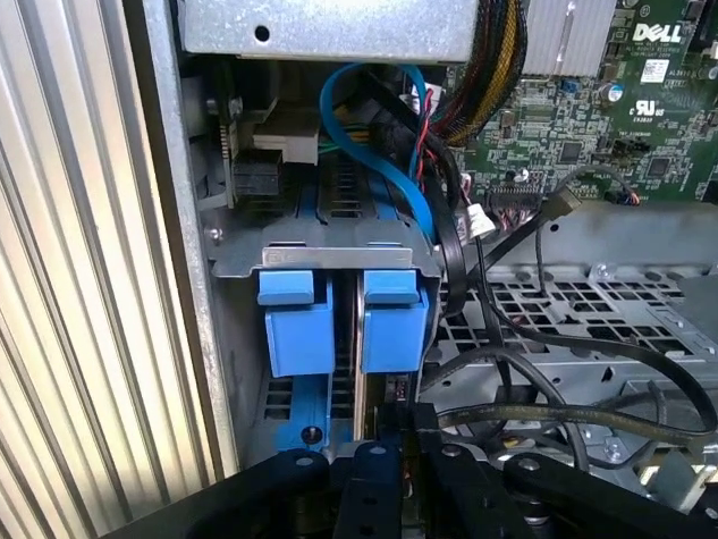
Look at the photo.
Find any similar carrier. Give the pixel, then the depth in cm.

(286,322), 14.1 centimeters

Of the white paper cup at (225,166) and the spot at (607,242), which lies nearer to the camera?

There isn't a white paper cup in this view.

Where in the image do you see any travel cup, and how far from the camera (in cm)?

I can't find the travel cup in this picture.

Between the spot at (284,382) and the spot at (309,40), which is at greater depth?

I'd go with the spot at (284,382).

